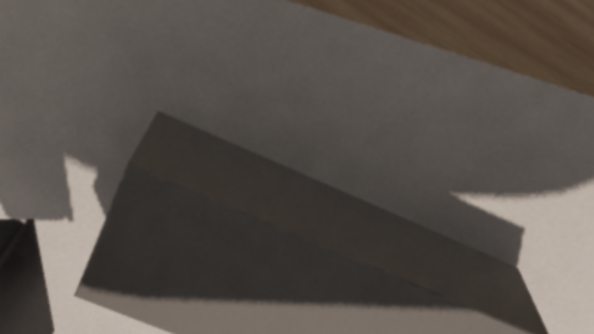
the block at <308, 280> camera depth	115 mm.
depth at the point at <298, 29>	120 mm.
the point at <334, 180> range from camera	133 mm.
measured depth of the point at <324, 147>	130 mm.
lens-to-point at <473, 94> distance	124 mm.
